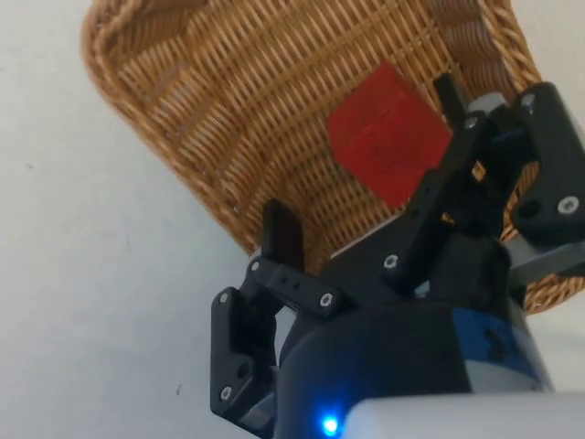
- What's the 3D distance the spot at <532, 31> to the spot at <240, 263>? Give it in centimetres. Leave out the unit.
= 25.2
- Find the depth of the spot at <520, 16>. Give it in centimetres. Leave out the unit.
= 31.9
- Find the real distance, not the image one, between the spot at <229, 134> and the basket at <211, 120>. Give it in centimetres. Leave out the unit.
= 1.5
